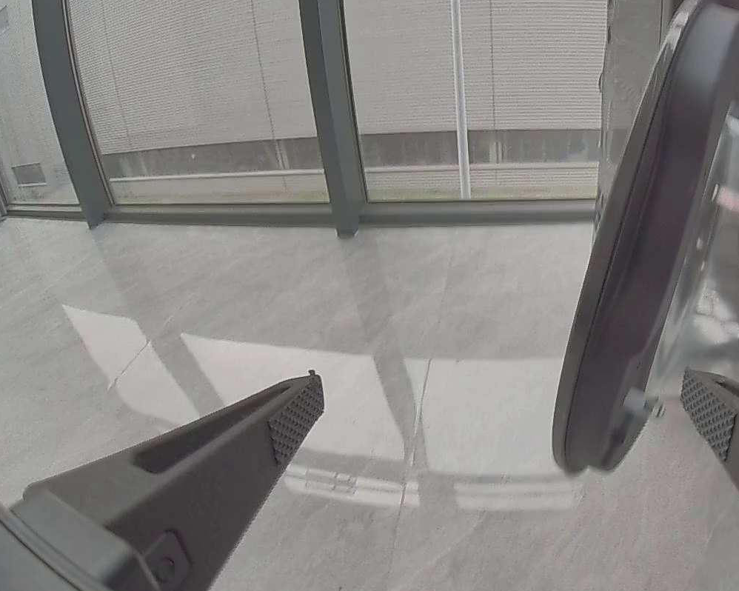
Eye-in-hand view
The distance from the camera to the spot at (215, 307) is 46.9 inches.
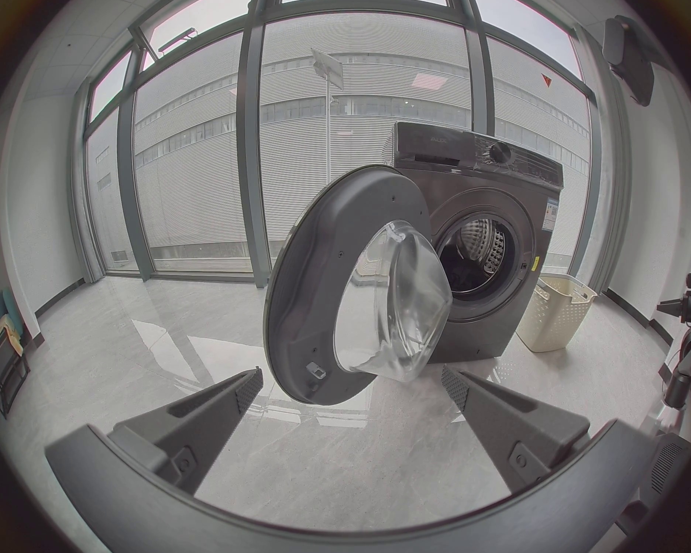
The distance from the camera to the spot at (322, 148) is 41.2 inches.
